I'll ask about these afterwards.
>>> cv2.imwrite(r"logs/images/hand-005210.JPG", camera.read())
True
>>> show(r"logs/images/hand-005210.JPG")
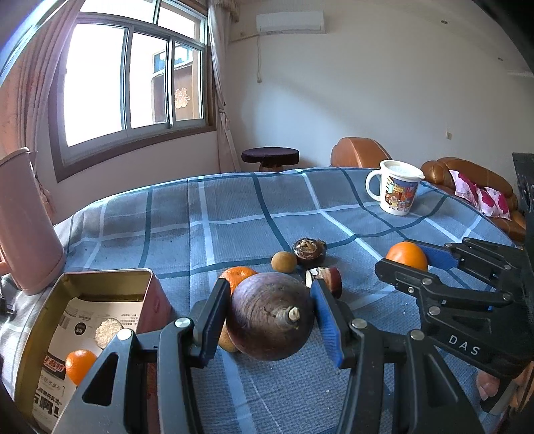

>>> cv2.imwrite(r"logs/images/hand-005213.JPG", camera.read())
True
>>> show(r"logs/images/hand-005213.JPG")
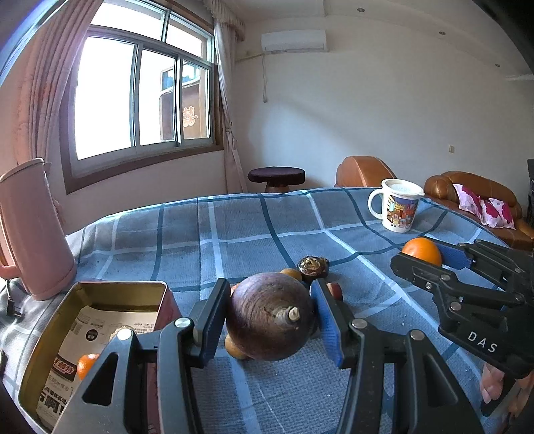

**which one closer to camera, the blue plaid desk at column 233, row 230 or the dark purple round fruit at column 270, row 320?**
The dark purple round fruit is the nearer one.

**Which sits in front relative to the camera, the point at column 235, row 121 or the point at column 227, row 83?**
I'd say the point at column 227, row 83.

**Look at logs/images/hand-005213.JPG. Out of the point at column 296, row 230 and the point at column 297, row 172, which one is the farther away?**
The point at column 297, row 172 is the more distant one.

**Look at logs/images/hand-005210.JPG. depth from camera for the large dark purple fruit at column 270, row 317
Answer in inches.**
I'd estimate 3.5 inches.

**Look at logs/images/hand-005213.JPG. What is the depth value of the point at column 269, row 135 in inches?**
Somewhere near 94.3 inches.

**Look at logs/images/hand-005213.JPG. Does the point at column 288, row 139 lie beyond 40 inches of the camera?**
yes

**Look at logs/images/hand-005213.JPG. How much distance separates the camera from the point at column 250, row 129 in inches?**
Approximately 95.0 inches.

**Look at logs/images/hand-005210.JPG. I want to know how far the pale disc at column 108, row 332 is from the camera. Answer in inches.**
That's 4.6 inches.

